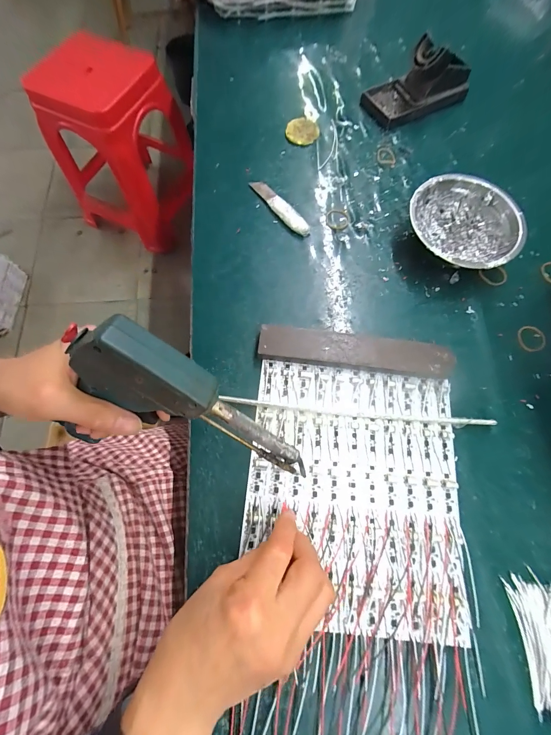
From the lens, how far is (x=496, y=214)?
0.364m

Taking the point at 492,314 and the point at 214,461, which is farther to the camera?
the point at 492,314

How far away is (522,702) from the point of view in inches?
9.63

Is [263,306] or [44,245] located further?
[44,245]

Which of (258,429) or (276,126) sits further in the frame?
(276,126)

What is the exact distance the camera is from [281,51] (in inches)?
18.86

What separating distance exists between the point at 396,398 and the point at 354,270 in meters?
0.156

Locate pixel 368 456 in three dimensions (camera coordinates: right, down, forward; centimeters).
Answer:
(9.0, 8.6, 29.6)

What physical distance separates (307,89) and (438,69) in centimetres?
17.4

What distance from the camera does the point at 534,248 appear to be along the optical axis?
1.247 feet

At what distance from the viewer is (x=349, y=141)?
16.55 inches

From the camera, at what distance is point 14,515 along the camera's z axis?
211 millimetres

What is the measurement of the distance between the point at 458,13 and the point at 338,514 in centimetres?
114.5

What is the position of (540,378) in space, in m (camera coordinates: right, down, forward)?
(0.283, 0.011, 0.327)

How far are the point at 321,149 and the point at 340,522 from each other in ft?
1.489

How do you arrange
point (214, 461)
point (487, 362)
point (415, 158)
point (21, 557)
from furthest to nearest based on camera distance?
point (415, 158), point (487, 362), point (214, 461), point (21, 557)

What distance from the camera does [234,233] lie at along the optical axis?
37.7 centimetres

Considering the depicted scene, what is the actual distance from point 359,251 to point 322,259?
0.048 meters

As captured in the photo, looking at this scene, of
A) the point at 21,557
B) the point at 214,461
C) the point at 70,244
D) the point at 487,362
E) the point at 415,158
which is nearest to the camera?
the point at 21,557

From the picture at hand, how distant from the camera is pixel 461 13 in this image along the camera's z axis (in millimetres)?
730

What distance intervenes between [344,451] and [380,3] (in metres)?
1.149

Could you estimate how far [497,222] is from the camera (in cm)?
36.4

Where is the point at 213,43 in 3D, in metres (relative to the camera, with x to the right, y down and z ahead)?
(-0.091, -0.476, 0.450)
